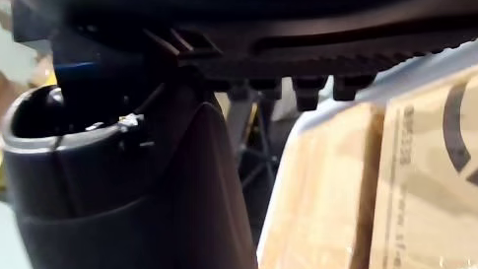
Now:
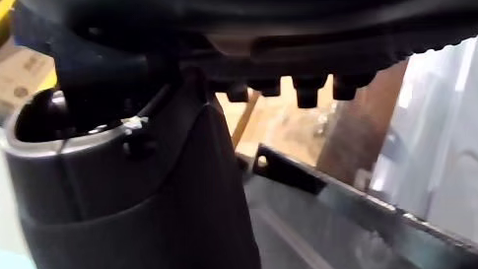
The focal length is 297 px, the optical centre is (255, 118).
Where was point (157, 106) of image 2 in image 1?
on the gripper
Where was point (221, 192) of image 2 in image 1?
on the gripper
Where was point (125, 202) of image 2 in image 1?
on the gripper
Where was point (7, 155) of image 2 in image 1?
on the gripper
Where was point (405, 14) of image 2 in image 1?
on the gripper
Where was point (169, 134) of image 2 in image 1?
on the gripper
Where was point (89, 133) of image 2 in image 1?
on the gripper
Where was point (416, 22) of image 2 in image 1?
on the gripper
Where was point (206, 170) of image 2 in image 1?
on the gripper
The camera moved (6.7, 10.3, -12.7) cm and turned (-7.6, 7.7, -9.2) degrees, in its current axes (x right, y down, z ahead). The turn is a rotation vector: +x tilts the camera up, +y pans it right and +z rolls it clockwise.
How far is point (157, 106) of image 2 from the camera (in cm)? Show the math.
Match in image 1: it moves with the camera, so can't triangulate
Depth by eye ≈ 5.6 cm
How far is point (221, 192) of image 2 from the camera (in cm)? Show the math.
Match in image 1: it moves with the camera, so can't triangulate
Depth by eye ≈ 6.9 cm
